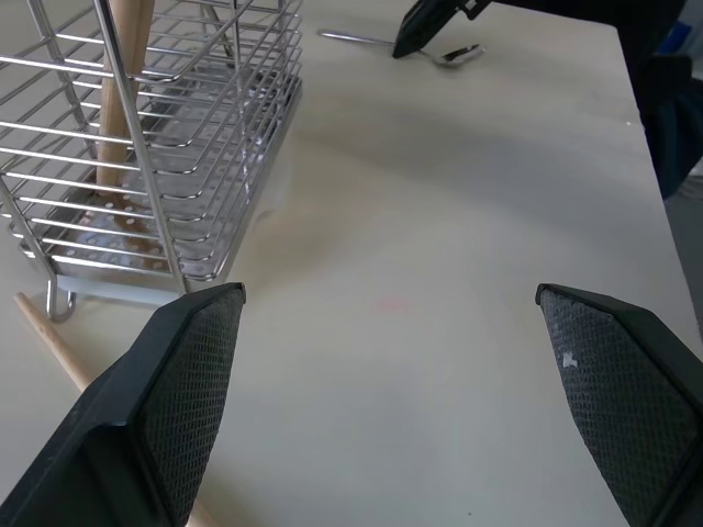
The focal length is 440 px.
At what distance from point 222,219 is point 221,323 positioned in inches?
5.93

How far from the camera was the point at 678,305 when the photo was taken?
22.8cm

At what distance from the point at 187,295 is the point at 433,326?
13.7 centimetres

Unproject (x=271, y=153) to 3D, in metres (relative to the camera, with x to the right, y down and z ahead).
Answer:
(-0.048, -0.068, 0.263)

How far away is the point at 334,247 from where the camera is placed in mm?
233

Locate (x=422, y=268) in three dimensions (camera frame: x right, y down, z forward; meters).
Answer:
(0.037, 0.002, 0.228)

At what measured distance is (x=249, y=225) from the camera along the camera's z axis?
23.9 cm

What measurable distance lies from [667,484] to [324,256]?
0.590 ft

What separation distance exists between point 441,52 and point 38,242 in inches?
16.14

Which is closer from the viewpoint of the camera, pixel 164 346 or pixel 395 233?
pixel 164 346

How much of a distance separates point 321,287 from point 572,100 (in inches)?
13.35

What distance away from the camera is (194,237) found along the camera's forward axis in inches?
8.50

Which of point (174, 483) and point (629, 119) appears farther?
point (629, 119)

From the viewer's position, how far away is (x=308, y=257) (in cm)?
22.6

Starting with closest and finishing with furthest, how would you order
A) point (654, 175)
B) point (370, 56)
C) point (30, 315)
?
point (30, 315), point (654, 175), point (370, 56)

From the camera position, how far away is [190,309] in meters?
0.077

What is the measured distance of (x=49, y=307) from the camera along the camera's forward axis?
0.184 m

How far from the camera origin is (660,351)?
0.218 feet

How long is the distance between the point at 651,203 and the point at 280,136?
0.259 m

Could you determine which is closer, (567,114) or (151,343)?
(151,343)

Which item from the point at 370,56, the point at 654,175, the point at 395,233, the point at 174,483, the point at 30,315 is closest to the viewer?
the point at 174,483

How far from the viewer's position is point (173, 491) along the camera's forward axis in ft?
0.214

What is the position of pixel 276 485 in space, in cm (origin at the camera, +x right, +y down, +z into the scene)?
(-2.5, 7.5, 14.7)
